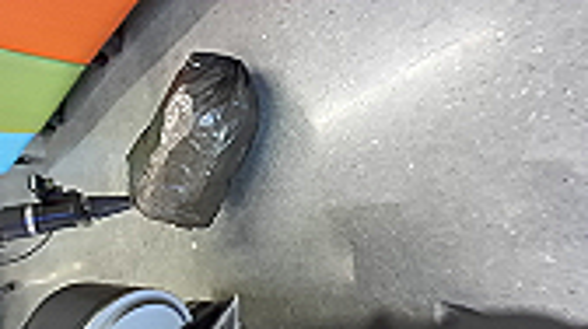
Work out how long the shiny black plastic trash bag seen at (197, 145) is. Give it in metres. I'd say 0.353 metres.
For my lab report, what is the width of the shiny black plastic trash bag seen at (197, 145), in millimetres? Somewhere near 179 millimetres.
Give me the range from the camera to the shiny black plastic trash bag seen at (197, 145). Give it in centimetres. It's 58.9 centimetres away.
